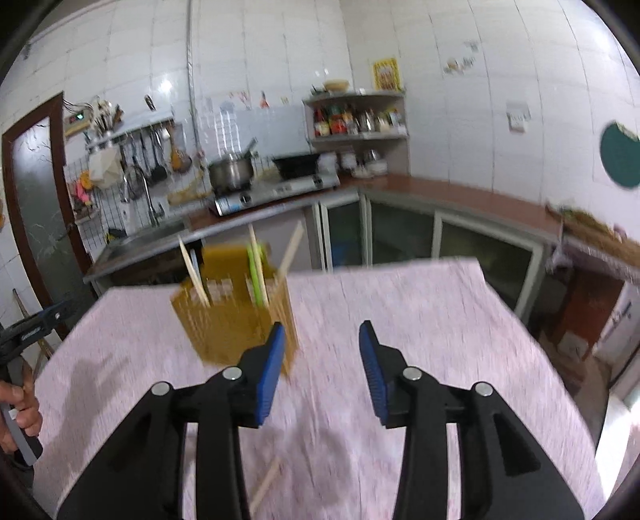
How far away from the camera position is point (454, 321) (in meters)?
0.372

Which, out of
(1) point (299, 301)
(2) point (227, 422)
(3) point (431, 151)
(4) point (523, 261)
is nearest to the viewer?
(2) point (227, 422)

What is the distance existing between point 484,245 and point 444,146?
0.853m

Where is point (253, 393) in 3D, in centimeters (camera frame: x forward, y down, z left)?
(7.0, 4.2, 2.2)

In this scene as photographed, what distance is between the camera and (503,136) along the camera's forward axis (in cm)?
97.9

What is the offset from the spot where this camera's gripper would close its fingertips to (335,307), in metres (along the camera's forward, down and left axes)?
(0.324, 0.045, -0.025)

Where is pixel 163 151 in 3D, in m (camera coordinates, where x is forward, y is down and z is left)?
(1.127, -0.668, 0.932)

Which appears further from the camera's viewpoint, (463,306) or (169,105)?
(169,105)

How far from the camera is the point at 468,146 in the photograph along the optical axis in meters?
1.209

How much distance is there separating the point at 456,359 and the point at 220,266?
37.5 centimetres

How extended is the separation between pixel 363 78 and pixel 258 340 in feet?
7.079

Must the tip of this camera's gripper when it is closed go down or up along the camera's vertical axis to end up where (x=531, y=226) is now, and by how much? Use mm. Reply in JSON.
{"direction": "up", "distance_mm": 180}

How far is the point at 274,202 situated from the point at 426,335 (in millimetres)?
1020

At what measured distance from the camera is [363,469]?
193mm

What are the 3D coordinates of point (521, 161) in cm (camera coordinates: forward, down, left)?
(95.5, -57.7, -113.3)

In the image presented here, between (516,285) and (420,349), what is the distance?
0.805 m

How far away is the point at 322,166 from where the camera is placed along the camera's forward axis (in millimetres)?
1571

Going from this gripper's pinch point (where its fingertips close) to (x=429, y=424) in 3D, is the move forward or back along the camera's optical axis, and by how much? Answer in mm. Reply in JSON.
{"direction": "back", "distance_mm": 76}

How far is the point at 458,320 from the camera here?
1.223ft

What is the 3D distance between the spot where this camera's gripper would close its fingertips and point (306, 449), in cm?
20.1

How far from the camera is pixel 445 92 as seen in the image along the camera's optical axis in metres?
1.152

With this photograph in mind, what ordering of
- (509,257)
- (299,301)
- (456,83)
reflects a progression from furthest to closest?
(456,83), (509,257), (299,301)

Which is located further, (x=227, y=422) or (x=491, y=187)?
(x=491, y=187)

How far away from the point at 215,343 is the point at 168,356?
5.52 inches

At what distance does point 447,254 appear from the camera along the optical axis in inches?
41.77

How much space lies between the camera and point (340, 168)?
1866 millimetres

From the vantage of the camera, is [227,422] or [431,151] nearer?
[227,422]
